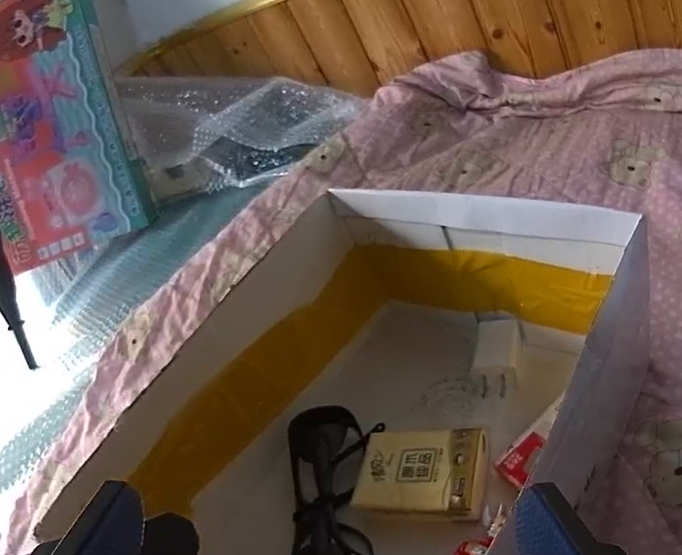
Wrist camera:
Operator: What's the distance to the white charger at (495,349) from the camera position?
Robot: 347 millimetres
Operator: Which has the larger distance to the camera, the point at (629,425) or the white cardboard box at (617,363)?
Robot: The point at (629,425)
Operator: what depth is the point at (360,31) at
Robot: 684 millimetres
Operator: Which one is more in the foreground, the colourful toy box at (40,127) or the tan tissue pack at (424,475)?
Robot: The tan tissue pack
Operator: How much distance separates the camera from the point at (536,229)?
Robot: 287 millimetres
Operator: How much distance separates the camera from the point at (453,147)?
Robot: 584 millimetres
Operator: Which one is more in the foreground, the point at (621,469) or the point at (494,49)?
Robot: The point at (621,469)
